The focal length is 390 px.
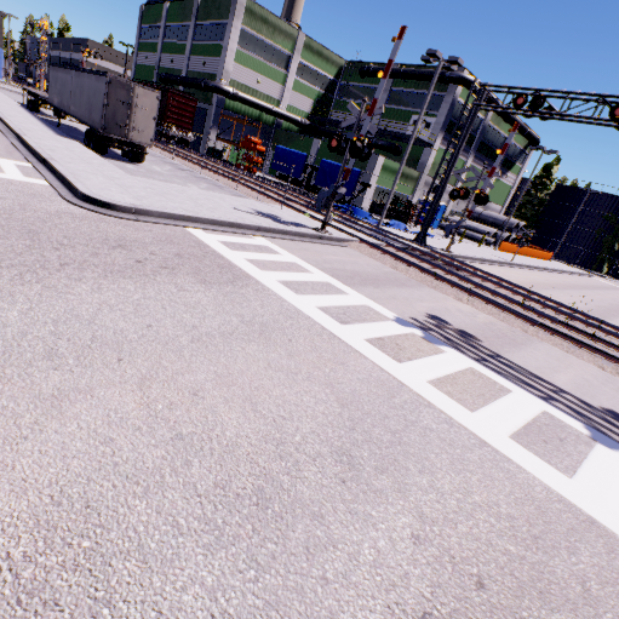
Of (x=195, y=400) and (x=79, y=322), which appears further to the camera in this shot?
(x=79, y=322)

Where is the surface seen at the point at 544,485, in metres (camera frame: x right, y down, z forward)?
(2.87, 2.16, 4.88)

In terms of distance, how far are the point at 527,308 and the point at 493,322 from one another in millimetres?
3781

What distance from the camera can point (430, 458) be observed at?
15.2ft

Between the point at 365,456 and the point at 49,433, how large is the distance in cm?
308

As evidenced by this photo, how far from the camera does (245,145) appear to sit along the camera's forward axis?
36238 mm

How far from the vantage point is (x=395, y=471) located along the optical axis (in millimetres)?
4203

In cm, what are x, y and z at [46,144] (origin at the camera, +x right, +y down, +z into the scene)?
(-1082, -676, 1547)

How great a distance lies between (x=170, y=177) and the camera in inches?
827

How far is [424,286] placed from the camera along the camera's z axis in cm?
1383

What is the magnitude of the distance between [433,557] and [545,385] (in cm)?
623

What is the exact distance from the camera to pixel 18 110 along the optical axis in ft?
81.3

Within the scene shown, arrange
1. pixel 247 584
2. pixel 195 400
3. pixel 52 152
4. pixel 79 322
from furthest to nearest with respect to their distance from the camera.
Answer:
1. pixel 52 152
2. pixel 79 322
3. pixel 195 400
4. pixel 247 584

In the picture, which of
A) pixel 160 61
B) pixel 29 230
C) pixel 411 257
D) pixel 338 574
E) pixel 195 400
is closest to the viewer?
pixel 338 574

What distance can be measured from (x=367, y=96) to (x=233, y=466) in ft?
167

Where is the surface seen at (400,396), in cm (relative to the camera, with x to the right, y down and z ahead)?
(133, 129, 579)

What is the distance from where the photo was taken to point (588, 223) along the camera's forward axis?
67351mm

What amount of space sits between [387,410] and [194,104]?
137 feet

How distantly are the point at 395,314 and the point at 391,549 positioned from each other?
22.1ft

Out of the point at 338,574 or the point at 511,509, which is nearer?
the point at 338,574

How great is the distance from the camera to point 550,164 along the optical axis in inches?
2840

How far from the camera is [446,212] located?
48.4 metres

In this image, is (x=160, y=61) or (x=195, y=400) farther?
(x=160, y=61)
